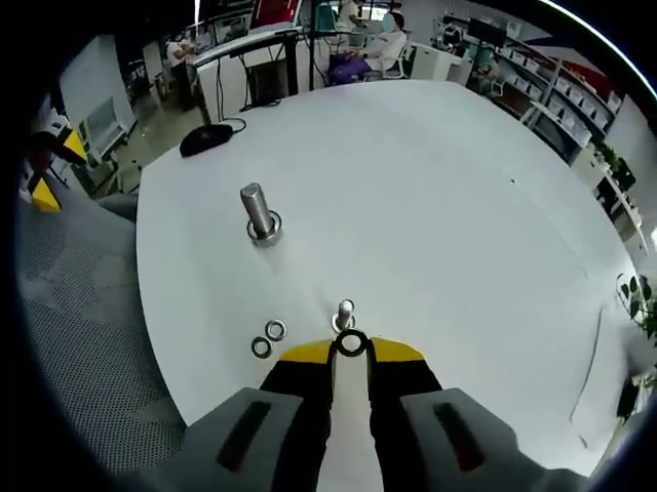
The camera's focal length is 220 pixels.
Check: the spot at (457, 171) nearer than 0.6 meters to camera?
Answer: yep
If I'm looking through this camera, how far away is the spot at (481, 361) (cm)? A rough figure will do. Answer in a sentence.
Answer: The z-distance from the camera to the spot at (481, 361) is 16 centimeters.
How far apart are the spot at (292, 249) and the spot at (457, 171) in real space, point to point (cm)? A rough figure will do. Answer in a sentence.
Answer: The direct distance between the spot at (292, 249) and the spot at (457, 171) works out to 28 centimeters.
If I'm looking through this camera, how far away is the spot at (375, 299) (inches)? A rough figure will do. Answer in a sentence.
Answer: The estimated depth of the spot at (375, 299) from the camera is 8 inches.
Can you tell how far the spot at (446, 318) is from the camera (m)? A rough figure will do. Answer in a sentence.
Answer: The camera is separated from the spot at (446, 318) by 0.18 meters.
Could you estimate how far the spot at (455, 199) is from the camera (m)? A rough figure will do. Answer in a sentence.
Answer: Looking through the camera, the spot at (455, 199) is about 0.26 meters away.
